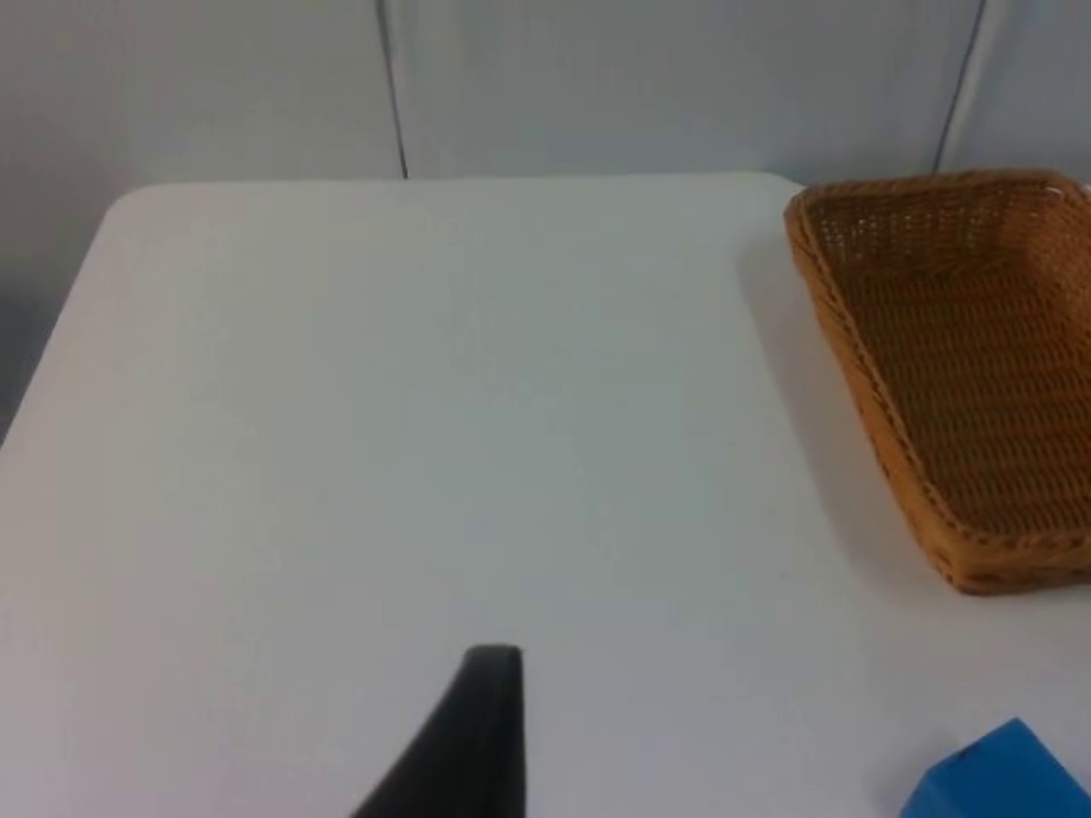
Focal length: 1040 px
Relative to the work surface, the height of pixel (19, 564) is 0.000 meters.
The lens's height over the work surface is 0.449 meters.
